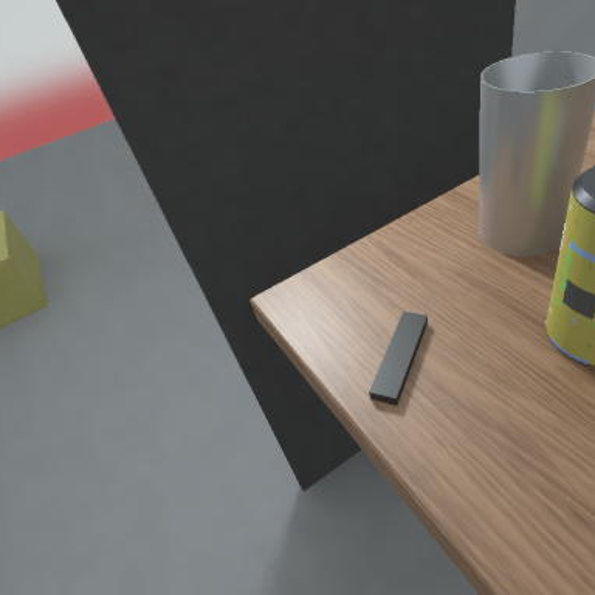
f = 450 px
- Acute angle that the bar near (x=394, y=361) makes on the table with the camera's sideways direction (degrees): 63
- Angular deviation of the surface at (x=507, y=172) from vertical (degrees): 2
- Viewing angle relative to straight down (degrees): 50
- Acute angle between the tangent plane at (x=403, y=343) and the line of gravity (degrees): 90
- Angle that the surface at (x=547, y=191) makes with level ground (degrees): 88
